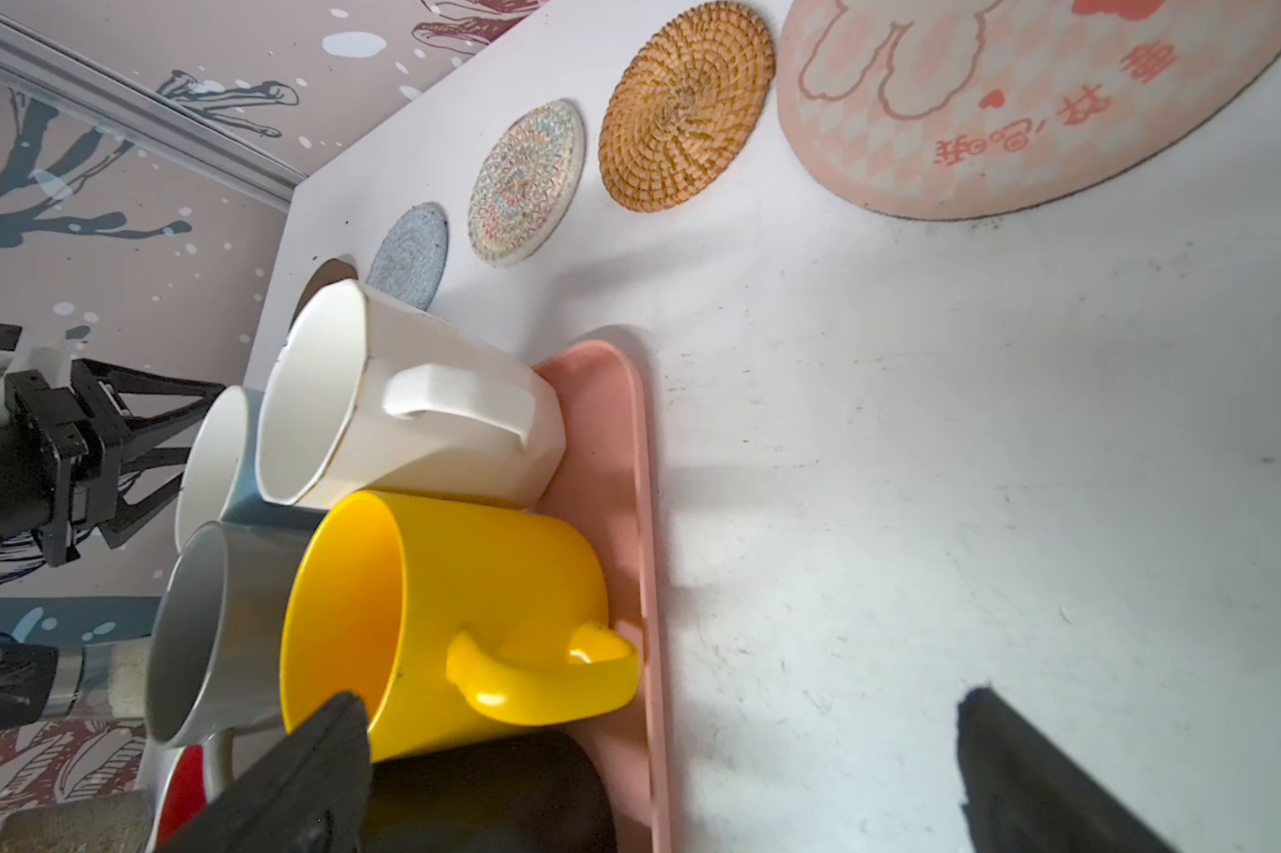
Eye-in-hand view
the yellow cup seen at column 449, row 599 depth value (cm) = 19
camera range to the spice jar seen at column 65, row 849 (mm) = 457
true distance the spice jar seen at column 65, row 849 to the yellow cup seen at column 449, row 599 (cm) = 55
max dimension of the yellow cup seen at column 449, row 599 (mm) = 131
